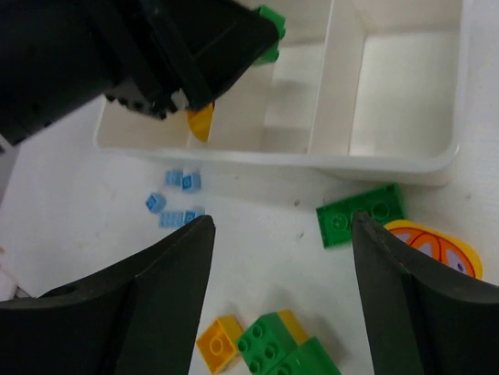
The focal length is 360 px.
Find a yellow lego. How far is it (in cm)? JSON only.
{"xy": [216, 342], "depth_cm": 29.0}
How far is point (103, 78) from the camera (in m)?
0.16
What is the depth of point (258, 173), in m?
0.32
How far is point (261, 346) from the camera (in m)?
0.24
